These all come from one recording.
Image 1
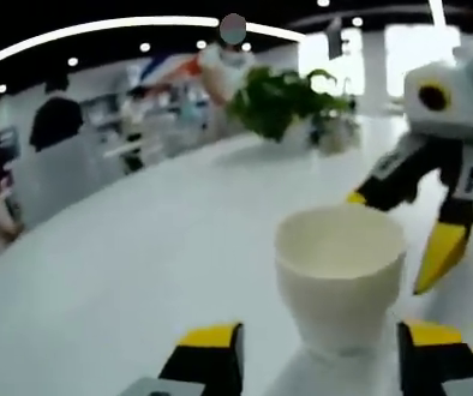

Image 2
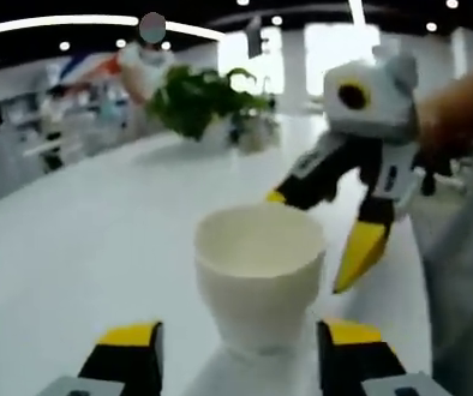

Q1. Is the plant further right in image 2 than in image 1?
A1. no

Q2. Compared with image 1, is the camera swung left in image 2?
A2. no

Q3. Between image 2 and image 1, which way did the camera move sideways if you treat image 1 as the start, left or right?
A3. right

